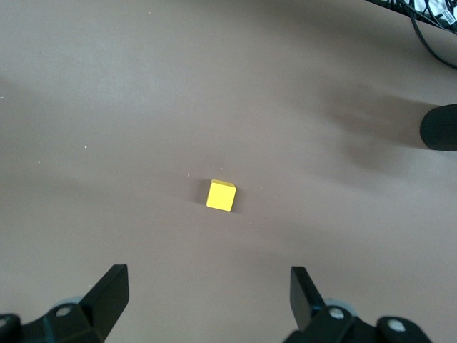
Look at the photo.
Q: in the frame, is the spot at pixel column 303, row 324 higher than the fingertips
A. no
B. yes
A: A.
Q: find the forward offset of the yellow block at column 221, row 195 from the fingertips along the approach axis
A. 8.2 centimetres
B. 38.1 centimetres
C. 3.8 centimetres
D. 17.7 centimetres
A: B.
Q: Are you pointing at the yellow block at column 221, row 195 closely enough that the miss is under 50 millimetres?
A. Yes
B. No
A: A.
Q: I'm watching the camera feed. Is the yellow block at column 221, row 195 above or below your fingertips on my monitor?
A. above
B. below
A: A.
